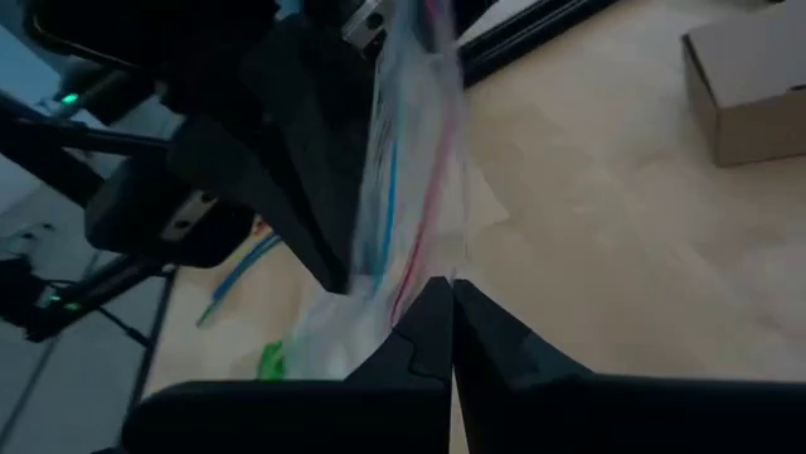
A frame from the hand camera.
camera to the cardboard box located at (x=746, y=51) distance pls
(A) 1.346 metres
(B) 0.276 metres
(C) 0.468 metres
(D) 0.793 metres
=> B
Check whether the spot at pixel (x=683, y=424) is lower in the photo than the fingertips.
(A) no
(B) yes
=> B
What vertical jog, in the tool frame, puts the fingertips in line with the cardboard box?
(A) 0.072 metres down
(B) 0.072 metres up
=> B
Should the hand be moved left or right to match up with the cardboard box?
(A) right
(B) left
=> A
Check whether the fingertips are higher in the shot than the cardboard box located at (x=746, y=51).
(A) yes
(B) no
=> B
